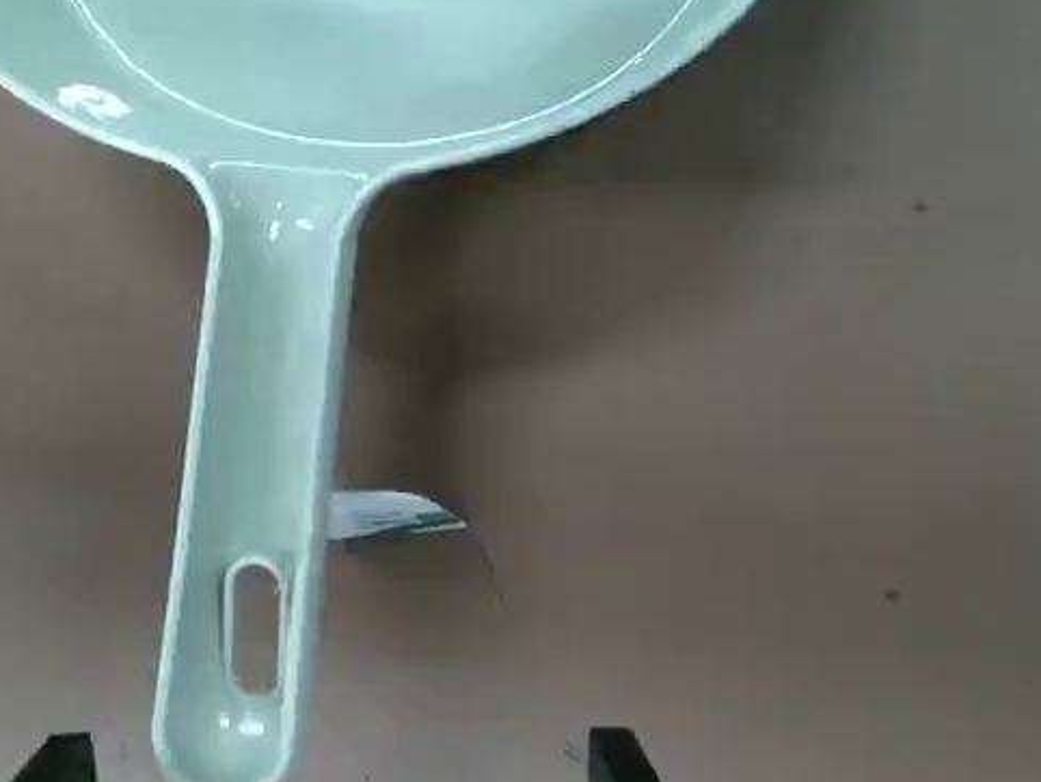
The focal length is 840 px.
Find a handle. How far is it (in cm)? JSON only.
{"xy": [286, 223], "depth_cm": 16.9}
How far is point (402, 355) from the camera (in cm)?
23.7
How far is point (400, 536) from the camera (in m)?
0.248
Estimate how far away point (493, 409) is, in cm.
23.5
